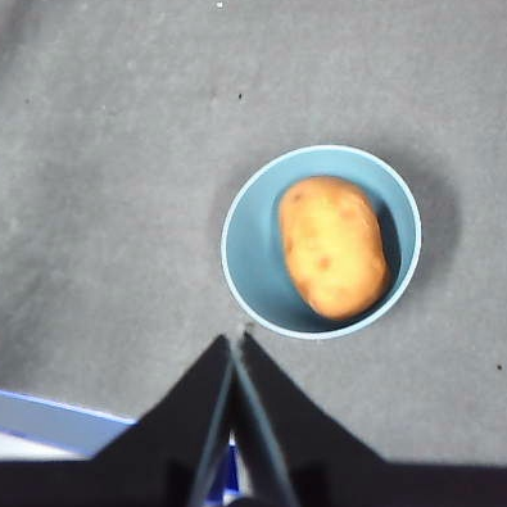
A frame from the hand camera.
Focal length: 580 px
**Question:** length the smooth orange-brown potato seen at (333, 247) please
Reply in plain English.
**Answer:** The object referred to as the smooth orange-brown potato seen at (333, 247) is roughly 88mm long.

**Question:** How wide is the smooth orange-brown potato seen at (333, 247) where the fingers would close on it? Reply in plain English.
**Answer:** Measured across, the smooth orange-brown potato seen at (333, 247) comes to 59mm.

